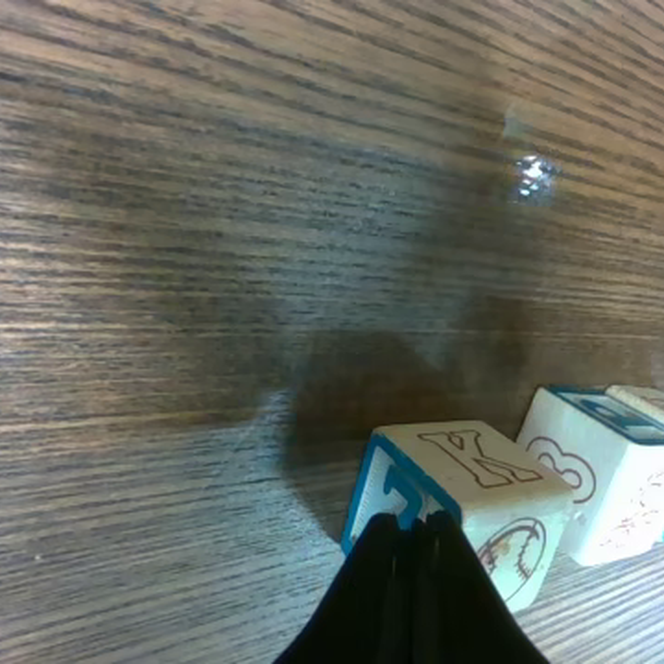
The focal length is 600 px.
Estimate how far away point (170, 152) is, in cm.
7.9
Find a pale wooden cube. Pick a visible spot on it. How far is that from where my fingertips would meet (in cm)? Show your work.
Where the fingertips would meet: pixel (410, 545), depth ~ 9.5 cm
Pale wooden cube: pixel (449, 467), depth ~ 10.9 cm
Forward = object depth - fingertip depth = 10.9 - 9.5 = 1.4 cm
Right of the fingertips ~ 0.7 cm
Down from the fingertips ~ -0.9 cm
Straight-line distance = sqrt(forward**2 + right**2 + down**2) = sqrt(1.4**2 + 0.7**2 + (-0.9)**2) = 1.8 cm
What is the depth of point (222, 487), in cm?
10.4
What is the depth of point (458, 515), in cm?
9.9
